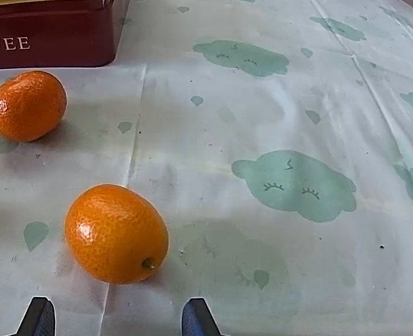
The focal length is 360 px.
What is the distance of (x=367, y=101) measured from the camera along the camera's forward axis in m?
0.263

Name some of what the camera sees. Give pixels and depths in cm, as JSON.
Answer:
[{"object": "small oval orange", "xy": [115, 234], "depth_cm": 11.7}]

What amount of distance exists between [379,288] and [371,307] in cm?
1.2

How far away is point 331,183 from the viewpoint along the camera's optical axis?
0.194 metres

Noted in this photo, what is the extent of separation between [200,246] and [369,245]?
0.092 m

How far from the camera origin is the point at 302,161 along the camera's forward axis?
0.659 feet

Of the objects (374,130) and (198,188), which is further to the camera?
(374,130)

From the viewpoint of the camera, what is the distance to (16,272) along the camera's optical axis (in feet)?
0.420

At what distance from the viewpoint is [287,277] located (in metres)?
0.152

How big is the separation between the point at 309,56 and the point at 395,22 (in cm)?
27.4

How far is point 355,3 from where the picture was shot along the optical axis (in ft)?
1.466

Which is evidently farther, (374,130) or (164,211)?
(374,130)

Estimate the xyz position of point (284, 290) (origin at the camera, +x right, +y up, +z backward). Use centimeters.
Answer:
(3.6, -5.1, -14.7)

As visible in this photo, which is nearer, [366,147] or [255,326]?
[255,326]

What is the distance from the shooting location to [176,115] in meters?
0.207

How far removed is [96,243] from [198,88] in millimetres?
139

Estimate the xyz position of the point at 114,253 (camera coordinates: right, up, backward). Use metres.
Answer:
(-0.031, -0.029, -0.117)

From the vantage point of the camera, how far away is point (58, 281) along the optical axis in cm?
13.0
